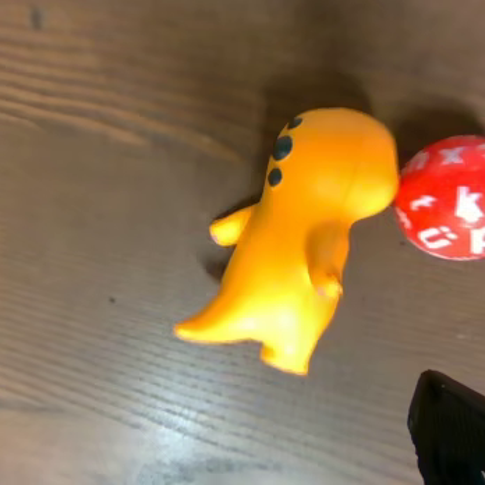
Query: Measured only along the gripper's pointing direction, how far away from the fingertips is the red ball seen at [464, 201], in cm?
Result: 12.6
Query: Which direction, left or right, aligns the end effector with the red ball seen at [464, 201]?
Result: right
